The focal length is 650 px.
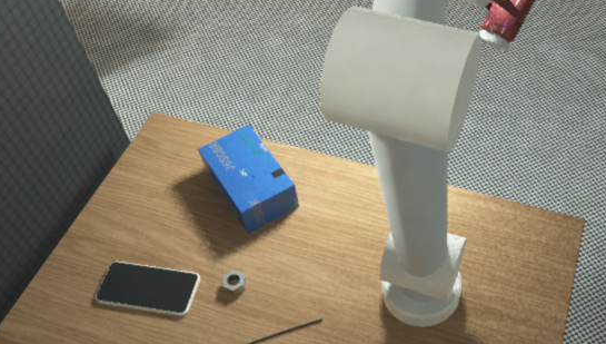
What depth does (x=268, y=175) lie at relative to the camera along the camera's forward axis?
3.510 ft

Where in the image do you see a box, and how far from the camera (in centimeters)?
(249, 178), 107.0 centimeters

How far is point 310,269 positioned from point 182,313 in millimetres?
205

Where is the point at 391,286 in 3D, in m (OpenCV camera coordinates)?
(0.132, 0.171, 0.948)

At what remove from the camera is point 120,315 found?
1.013 metres

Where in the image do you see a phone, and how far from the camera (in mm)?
(148,288), 1027 mm

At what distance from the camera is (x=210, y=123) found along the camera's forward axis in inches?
91.14

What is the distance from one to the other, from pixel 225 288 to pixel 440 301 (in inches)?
13.09

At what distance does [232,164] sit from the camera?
1.093 m

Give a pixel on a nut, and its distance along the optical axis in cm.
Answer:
(231, 277), 102.1 cm

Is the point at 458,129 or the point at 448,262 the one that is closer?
the point at 458,129

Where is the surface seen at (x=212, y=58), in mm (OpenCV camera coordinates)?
(-338, -429, 2522)

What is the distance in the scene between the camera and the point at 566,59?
232.3 centimetres

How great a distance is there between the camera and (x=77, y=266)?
1.078 metres

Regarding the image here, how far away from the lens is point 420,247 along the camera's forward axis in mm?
747

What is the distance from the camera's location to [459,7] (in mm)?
2563

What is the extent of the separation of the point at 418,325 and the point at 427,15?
1.794 ft

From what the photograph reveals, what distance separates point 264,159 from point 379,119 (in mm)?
631
